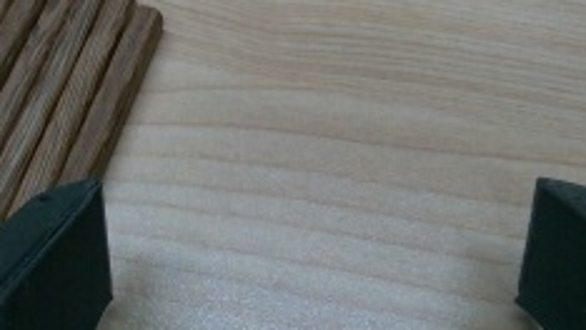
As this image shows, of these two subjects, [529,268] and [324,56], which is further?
[324,56]

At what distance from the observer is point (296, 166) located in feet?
0.392

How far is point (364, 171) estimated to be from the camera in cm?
12.0

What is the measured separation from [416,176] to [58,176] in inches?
3.00

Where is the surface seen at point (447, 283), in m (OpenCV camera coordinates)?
(0.030, 0.023, 0.108)

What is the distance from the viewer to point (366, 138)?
124mm

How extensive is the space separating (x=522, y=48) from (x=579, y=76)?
15 millimetres

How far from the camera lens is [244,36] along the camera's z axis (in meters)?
0.137

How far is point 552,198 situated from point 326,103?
2.28 inches

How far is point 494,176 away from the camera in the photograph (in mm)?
120

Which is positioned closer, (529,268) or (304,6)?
(529,268)

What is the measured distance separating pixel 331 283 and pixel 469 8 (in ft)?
0.277

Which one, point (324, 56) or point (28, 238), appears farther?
point (324, 56)

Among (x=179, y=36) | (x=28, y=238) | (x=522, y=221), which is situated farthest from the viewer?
(x=179, y=36)

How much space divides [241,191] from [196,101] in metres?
0.026

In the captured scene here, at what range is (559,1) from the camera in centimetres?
14.8

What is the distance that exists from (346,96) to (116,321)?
7.1 cm

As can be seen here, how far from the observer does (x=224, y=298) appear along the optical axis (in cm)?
10.4

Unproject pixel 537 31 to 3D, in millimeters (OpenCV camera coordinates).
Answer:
(62, -34, 142)

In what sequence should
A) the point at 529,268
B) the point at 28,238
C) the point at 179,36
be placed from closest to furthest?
the point at 28,238 < the point at 529,268 < the point at 179,36

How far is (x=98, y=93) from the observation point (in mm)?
119

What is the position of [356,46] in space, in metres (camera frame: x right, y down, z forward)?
(0.016, -0.030, 0.137)

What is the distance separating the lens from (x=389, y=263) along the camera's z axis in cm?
10.9
